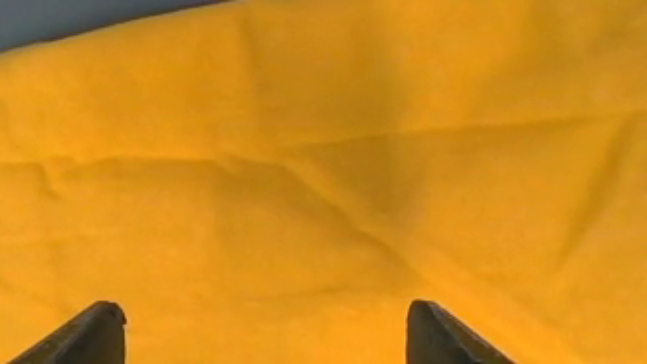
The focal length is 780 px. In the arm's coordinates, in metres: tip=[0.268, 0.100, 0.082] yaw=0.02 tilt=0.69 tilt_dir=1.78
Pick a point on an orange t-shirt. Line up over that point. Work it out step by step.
Orange t-shirt: at (341, 167)
Spot straight below the gripper: (302, 241)
Gap right in the picture: about 0.010 m
Gap up in the picture: about 0.021 m
Picture right, in the arm's axes = (cos(yaw), sin(yaw)) = (cos(0.02), sin(0.02)) = (1.000, 0.020)
Picture up, in the arm's axes = (-sin(yaw), cos(yaw)) = (-0.020, 1.000)
Move = gap right * picture right + gap up * picture up = 0.010 * (1.000, 0.020) + 0.021 * (-0.020, 1.000) = (0.010, 0.021) m
Goal = tip + move = (0.268, 0.100) + (0.010, 0.021) = (0.278, 0.121) m
Length of the move = sqrt(0.010^2 + 0.021^2) = 0.023 m
Lined up before moving (within 0.02 m)? 0.023 >= 0.02, so no
